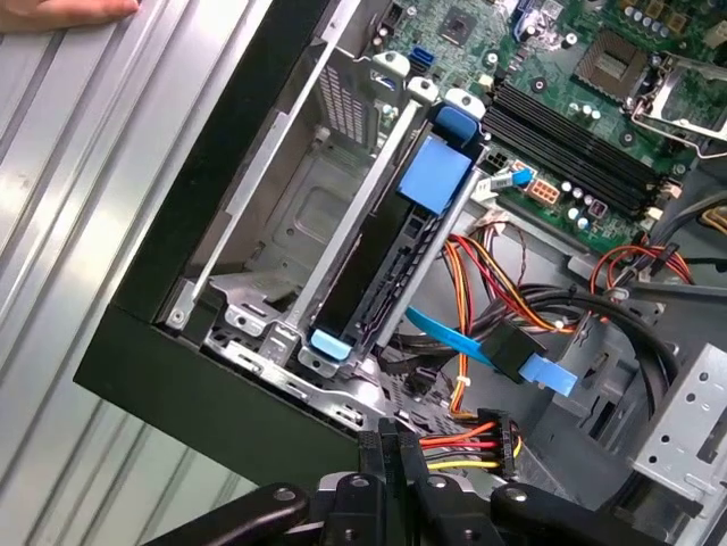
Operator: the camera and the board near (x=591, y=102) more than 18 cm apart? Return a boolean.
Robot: True
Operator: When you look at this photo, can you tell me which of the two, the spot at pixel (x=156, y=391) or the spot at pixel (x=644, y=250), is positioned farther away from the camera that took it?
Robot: The spot at pixel (x=644, y=250)
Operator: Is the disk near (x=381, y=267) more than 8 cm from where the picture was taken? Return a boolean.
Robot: True
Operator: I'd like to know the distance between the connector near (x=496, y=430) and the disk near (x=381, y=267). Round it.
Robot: 8 cm
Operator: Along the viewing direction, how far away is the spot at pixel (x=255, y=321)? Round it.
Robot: 19 cm
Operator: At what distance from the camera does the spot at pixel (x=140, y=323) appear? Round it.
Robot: 17 cm
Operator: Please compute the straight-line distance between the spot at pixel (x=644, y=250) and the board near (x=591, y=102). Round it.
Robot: 11 cm
